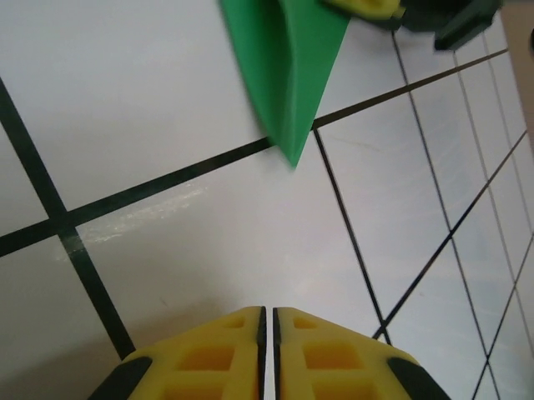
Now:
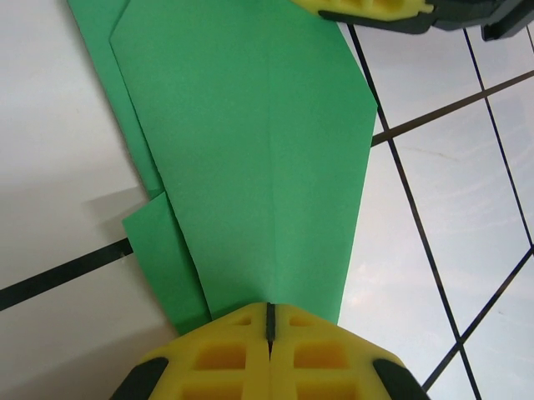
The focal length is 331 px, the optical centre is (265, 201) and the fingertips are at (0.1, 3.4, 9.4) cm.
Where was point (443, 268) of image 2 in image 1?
[368, 255]
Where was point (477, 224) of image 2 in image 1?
[402, 215]
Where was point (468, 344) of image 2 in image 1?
[391, 327]
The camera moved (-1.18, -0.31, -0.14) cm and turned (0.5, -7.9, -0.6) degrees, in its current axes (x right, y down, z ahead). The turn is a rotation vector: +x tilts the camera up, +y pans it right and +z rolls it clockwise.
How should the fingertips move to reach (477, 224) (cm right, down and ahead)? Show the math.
Match in image 1: (402, 215)
Lens distortion: small, but the parallax is too slight for a reliable depth
Estimated depth ≈ 17.0 cm
Right of the camera = (x - centre x) × depth / focal length = (477 - 265) × 17.0 / 331 = 10.9 cm
Down from the camera = (y - centre y) × depth / focal length = (224 - 201) × 17.0 / 331 = 1.2 cm
From the fingertips = (right, down, depth) - fingertips = (10.9, 1.2, 17.0) - (0.1, 3.4, 9.4) = (10.8, -2.2, 7.6) cm
Between the fingers? no
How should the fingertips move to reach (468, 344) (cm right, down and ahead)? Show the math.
Match in image 1: (391, 327)
Lens distortion: small, but the parallax is too slight for a reliable depth
Estimated depth ≈ 15.2 cm
Right of the camera = (x - centre x) × depth / focal length = (468 - 265) × 15.2 / 331 = 9.3 cm
Down from the camera = (y - centre y) × depth / focal length = (344 - 201) × 15.2 / 331 = 6.6 cm
From the fingertips = (right, down, depth) - fingertips = (9.3, 6.6, 15.2) - (0.1, 3.4, 9.4) = (9.2, 3.2, 5.8) cm
Between the fingers? no
